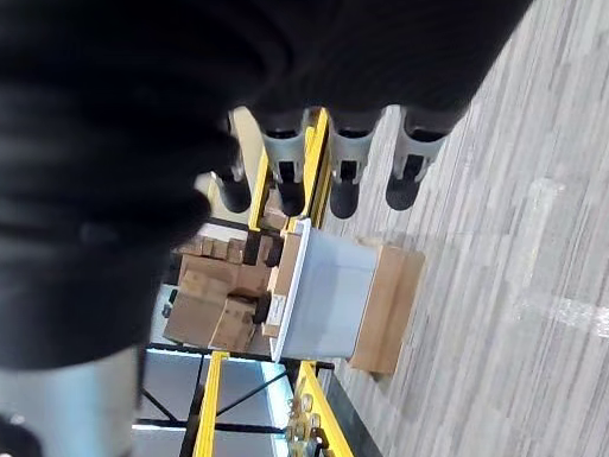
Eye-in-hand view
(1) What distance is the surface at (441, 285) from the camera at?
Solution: 1.28 meters
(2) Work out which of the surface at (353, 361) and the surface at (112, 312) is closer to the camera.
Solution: the surface at (112, 312)
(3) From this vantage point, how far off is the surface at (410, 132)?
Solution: 0.13 meters
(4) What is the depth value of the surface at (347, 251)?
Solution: 1.36 meters
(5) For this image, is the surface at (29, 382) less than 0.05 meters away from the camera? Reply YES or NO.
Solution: NO
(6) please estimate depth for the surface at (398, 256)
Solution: 1.42 meters
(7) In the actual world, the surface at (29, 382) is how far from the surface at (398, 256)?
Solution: 1.42 meters
